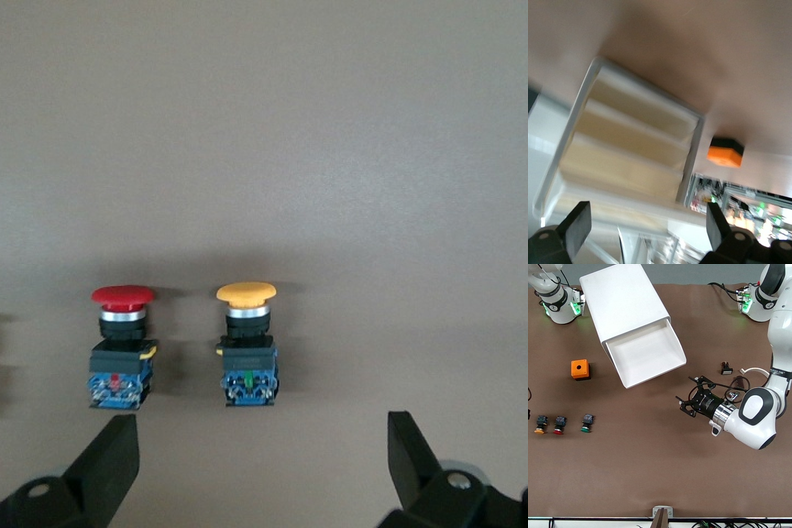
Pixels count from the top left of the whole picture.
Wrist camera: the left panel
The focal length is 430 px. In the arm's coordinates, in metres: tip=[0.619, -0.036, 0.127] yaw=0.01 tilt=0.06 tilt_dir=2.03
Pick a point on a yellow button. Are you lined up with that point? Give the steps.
Yellow button: pixel (248, 347)
Going straight down, the gripper lands at: (277, 344)
Error right in the picture ≈ -0.019 m
Error up in the picture ≈ 0.000 m
Picture right, in the arm's axes = (cos(yaw), sin(yaw)) = (cos(0.01), sin(0.01)) = (1.000, 0.010)
Picture up, in the arm's axes = (-sin(yaw), cos(yaw)) = (-0.010, 1.000)
Move = error right × picture right + error up × picture up = -0.019 × (1.000, 0.010) + 0.000 × (-0.010, 1.000) = (-0.019, 0.000) m
New position = tip + move = (0.619, -0.036) + (-0.019, 0.000) = (0.600, -0.036) m
Distance to move = √((-0.019)² + 0.000²) = 0.019 m
Lined up (within 0.02 m)? 0.019 < 0.02, so yes
